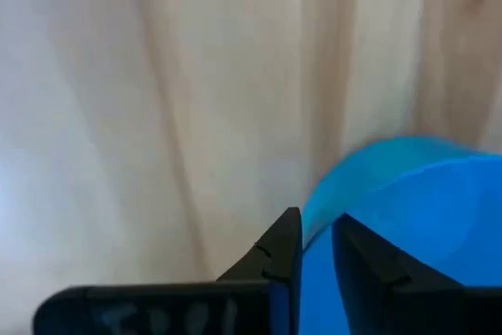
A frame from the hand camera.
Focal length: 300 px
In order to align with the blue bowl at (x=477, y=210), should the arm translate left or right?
Easy: right.
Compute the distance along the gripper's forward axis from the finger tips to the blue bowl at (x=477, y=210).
The blue bowl at (x=477, y=210) is 3 cm ahead.
